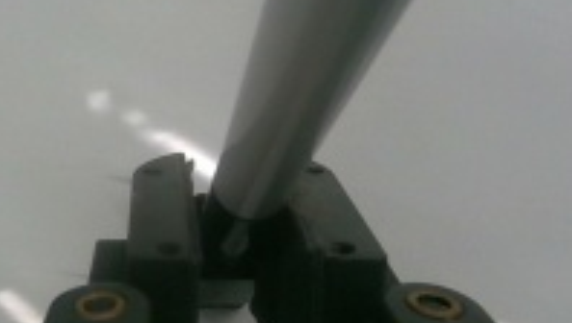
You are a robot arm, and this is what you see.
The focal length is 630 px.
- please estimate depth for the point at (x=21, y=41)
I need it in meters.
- Approx. 0.145 meters.
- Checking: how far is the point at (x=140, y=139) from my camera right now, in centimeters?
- Approx. 13.4 centimeters.
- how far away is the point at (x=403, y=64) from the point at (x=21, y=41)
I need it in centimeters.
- Approx. 8.8 centimeters.
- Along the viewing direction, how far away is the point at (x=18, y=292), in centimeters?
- Approx. 12.6 centimeters.
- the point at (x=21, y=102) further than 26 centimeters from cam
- No.
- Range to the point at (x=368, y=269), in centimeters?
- Approx. 7.8 centimeters.
